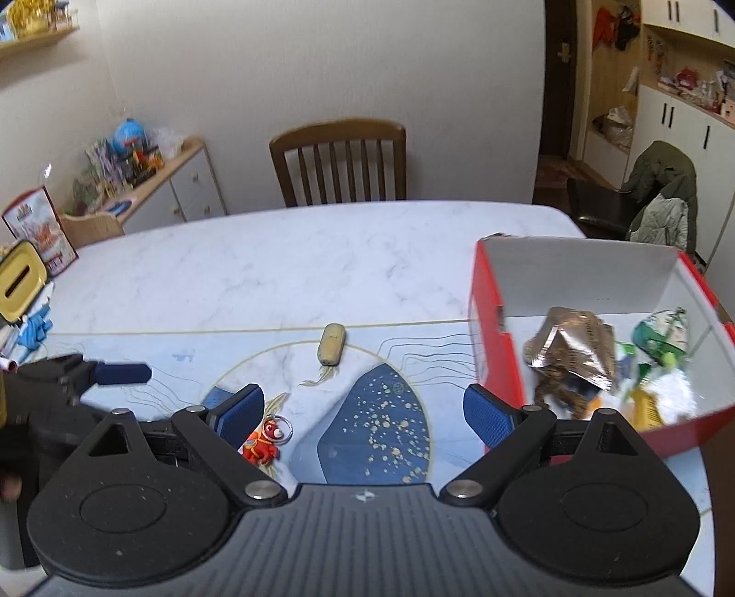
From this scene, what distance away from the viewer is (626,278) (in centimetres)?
32.0

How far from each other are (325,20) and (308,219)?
81.3 cm

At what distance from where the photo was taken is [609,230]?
106.0cm

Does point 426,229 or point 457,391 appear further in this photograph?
point 426,229

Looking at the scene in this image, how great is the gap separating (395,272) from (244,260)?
241mm

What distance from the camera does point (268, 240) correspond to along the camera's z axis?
0.553m

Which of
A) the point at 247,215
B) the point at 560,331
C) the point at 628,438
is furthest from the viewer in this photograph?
the point at 247,215

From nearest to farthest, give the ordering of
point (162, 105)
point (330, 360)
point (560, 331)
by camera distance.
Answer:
point (560, 331)
point (330, 360)
point (162, 105)

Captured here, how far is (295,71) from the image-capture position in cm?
94.9

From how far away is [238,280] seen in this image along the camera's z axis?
48.3cm

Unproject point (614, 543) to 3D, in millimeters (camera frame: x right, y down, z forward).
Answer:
(40, 38, 34)

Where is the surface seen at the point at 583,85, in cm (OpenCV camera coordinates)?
(179.9, -181.8, 194.9)

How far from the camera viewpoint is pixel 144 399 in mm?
344

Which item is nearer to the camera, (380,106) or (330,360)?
(330,360)

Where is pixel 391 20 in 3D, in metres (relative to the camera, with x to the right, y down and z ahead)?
(0.087, -0.929, 0.825)

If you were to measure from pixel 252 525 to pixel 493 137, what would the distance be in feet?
4.414

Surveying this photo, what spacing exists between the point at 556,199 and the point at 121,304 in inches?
97.59

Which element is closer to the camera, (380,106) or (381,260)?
(381,260)

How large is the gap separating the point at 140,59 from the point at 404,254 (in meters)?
1.283

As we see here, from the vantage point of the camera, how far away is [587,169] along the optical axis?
7.526ft

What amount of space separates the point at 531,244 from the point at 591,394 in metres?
0.157

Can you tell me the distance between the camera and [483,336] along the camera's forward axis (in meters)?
0.305

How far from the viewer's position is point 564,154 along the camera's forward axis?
2.511m
